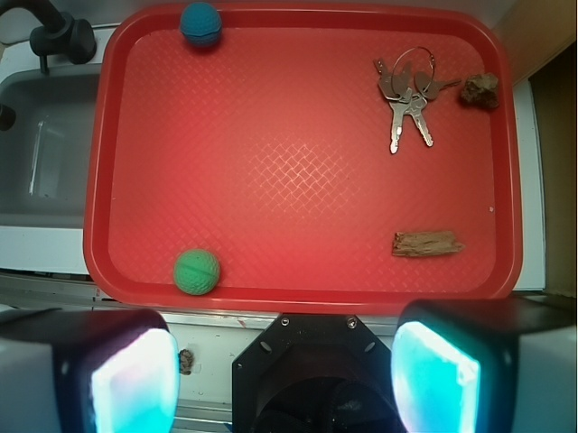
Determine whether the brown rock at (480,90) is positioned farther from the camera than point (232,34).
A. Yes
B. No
B. No
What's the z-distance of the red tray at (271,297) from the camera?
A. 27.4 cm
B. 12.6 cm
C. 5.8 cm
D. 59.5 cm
A. 27.4 cm
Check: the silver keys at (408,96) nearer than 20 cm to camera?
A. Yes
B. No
B. No
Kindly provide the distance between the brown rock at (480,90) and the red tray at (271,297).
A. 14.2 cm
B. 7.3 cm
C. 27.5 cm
C. 27.5 cm
